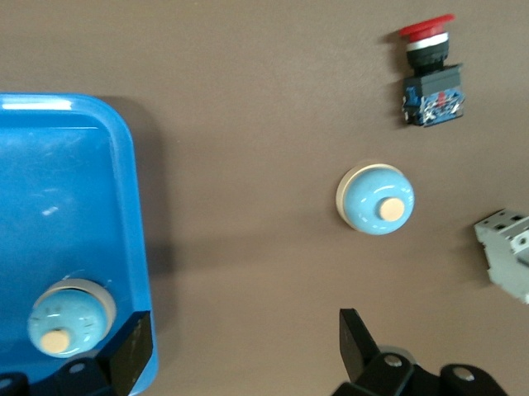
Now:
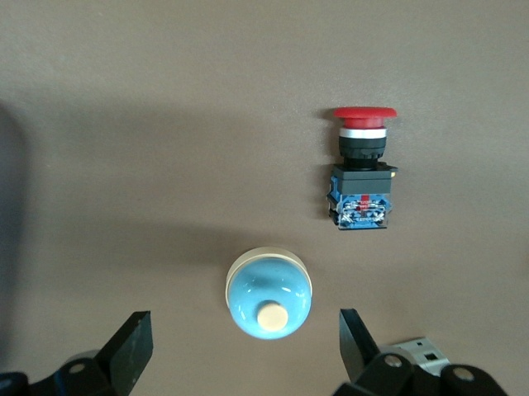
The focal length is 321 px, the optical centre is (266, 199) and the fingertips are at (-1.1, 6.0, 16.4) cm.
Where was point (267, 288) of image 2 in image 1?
[378, 190]
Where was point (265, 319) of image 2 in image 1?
[387, 212]
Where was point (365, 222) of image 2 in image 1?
[445, 115]
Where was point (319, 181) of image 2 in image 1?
[394, 96]
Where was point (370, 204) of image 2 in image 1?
[446, 98]
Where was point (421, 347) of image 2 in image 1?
[504, 216]
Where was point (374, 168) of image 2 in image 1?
[442, 69]
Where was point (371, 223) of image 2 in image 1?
[450, 115]
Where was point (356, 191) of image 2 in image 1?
[433, 91]
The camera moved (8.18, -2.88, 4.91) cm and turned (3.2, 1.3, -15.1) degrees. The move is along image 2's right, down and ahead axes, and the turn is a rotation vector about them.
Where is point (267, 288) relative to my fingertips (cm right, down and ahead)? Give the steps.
In image 1: (378, 190)
Lens distortion: small
Without the rotation = (378, 190) rotated by (-3.2, -1.3, 15.1) degrees = (366, 236)
Parallax in x = 366 − 267 = 99 px
Pixels from centre = 366 − 266 = 100 px
Depth = (focal length × move right − pixels from centre × move ahead) ÷ parallax = (321 × 8.18 − 100 × 4.91) ÷ 99 = (2625.78 − 491) ÷ 99 = 2134.78 ÷ 99 = 21.6 cm
Right of the camera = (x − centre x) × depth ÷ focal length = (267 − 266) × 21.6 ÷ 321 = 0.1 cm
Down from the camera = (y − centre y) × depth ÷ focal length = (288 − 199) × 21.6 ÷ 321 = 6.0 cm
Offset = (right, down, depth) − fingertips = (0.1, 6.0, 21.6) − (-1.1, 6.0, 16.4) = (1.2, 0.0, 5.2) cm
Would the fingertips close on that exact spot? no
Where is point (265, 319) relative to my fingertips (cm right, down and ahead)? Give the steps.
In image 1: (387, 212)
Lens distortion: small
Without the rotation = (387, 212) rotated by (-3.2, -1.3, 15.1) degrees = (370, 260)
Parallax in x = 370 − 265 = 105 px
Pixels from centre = 370 − 266 = 104 px
Depth = (focal length × move right − pixels from centre × move ahead) ÷ parallax = (321 × 8.18 − 104 × 4.91) ÷ 105 = (2625.78 − 510.64) ÷ 105 = 2115.14 ÷ 105 = 20.1 cm
Right of the camera = (x − centre x) × depth ÷ focal length = (265 − 266) × 20.1 ÷ 321 = -0.1 cm
Down from the camera = (y − centre y) × depth ÷ focal length = (319 − 199) × 20.1 ÷ 321 = 7.5 cm
Offset = (right, down, depth) − fingertips = (-0.1, 7.5, 20.1) − (-1.1, 6.0, 16.4) = (1.0, 1.5, 3.7) cm
Would the fingertips close on that exact spot? no
